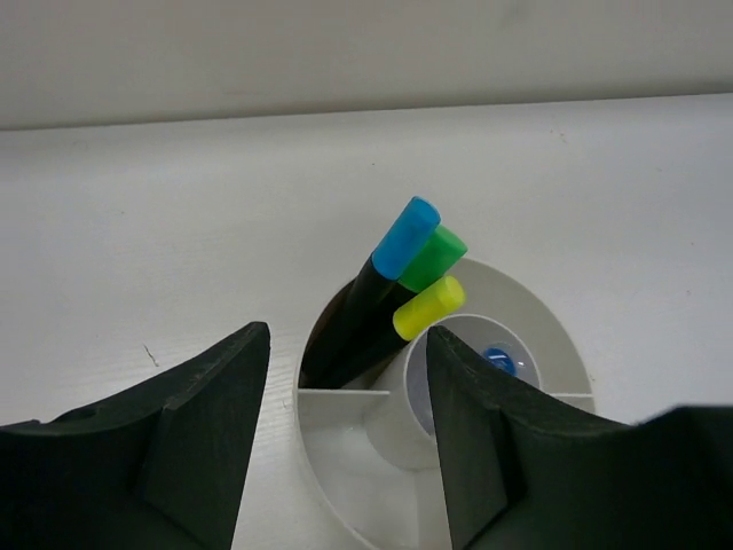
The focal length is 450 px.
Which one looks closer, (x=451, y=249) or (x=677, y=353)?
(x=451, y=249)

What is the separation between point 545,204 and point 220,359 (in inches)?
13.90

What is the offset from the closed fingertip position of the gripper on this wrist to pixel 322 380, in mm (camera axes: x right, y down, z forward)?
(-14, 32, 73)

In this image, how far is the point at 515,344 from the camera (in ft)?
0.646

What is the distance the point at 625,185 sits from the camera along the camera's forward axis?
1.364ft

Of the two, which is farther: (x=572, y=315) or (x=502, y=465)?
(x=572, y=315)

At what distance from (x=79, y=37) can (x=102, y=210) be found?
0.111m

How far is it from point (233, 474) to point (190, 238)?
24.0 centimetres

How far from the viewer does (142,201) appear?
0.326 m

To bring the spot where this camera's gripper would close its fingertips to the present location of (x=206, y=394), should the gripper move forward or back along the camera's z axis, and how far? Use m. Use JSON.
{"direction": "back", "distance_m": 0.056}

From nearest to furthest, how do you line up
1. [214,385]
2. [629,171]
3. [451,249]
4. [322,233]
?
1. [214,385]
2. [451,249]
3. [322,233]
4. [629,171]

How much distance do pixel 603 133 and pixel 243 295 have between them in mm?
380

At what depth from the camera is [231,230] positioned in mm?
328

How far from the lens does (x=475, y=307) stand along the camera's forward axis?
238 millimetres

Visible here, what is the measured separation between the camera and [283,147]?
0.367 m

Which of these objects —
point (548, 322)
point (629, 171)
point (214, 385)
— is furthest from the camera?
point (629, 171)

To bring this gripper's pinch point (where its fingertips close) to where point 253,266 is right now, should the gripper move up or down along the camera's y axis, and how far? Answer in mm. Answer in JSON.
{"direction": "up", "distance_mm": 28}

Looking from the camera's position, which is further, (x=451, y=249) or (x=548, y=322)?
(x=548, y=322)

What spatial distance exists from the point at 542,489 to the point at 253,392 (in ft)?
0.308

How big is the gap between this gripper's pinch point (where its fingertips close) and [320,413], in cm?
11.4

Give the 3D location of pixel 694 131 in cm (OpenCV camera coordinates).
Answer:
(35.0, -15.9, 46.5)

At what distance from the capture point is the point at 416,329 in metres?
0.194

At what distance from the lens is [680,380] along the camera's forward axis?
340 mm

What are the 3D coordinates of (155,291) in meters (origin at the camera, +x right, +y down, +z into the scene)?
(-0.139, 0.006, 0.300)

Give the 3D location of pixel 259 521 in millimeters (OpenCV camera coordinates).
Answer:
(-59, 138, 256)

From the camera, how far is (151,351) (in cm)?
28.4

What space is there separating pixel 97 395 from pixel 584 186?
41.9 cm
